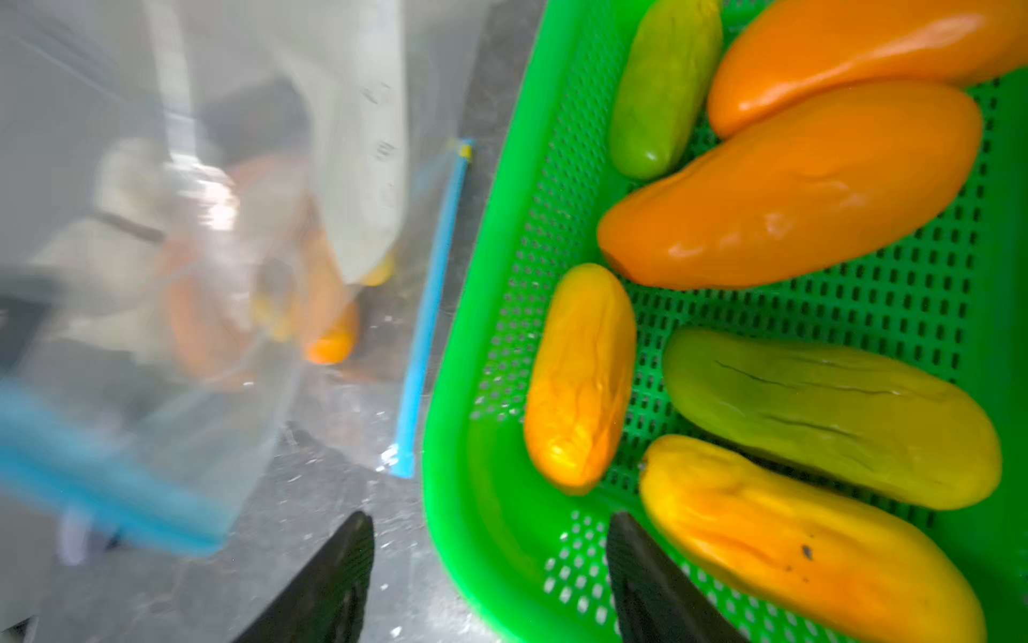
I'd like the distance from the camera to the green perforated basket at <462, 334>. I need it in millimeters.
The depth is 175 millimeters.
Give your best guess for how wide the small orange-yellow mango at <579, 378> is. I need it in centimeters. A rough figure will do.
6 centimeters
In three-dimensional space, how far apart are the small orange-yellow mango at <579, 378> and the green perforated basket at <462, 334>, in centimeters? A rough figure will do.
7 centimeters or so.
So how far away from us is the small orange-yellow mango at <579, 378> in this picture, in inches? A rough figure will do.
About 7 inches from the camera.
